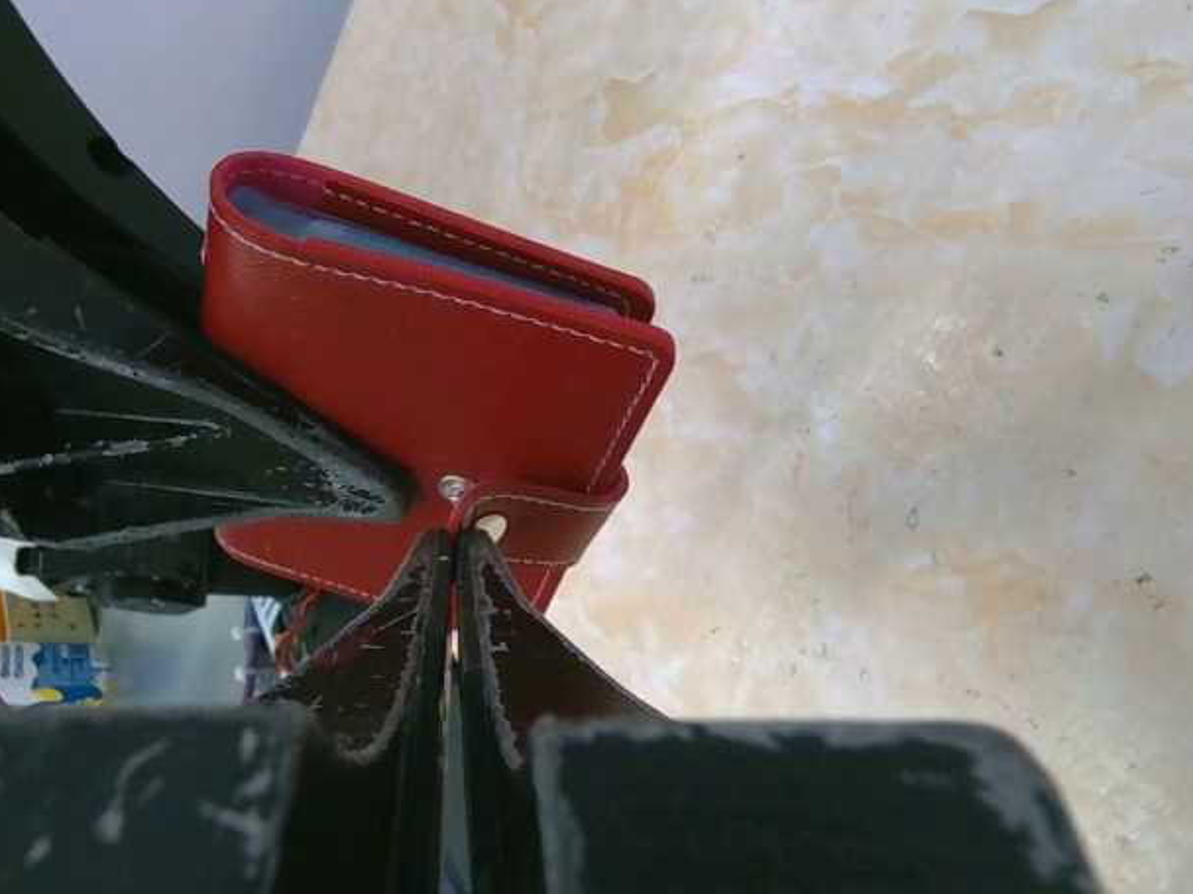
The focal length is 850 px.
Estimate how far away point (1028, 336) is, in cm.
21.9
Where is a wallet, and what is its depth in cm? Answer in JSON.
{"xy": [464, 342], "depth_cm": 13.2}
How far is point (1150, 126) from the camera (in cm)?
20.3
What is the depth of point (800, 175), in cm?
28.0
